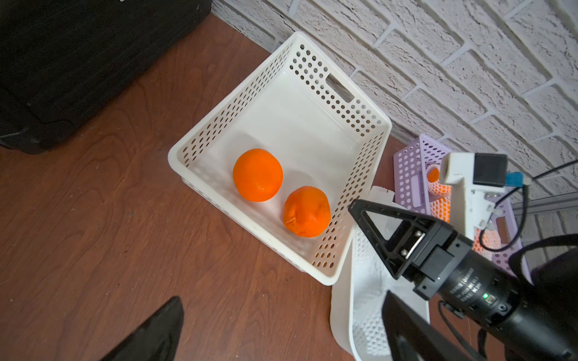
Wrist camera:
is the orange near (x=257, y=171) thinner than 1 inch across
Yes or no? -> No.
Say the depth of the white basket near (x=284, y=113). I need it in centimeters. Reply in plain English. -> The z-distance from the camera to the white basket near (x=284, y=113) is 41.9 centimeters.
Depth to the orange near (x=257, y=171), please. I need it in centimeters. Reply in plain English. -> The orange near (x=257, y=171) appears at a camera distance of 29.7 centimeters.
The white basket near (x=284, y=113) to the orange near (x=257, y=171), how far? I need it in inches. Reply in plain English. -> The actual distance between the white basket near (x=284, y=113) and the orange near (x=257, y=171) is close to 6.9 inches.
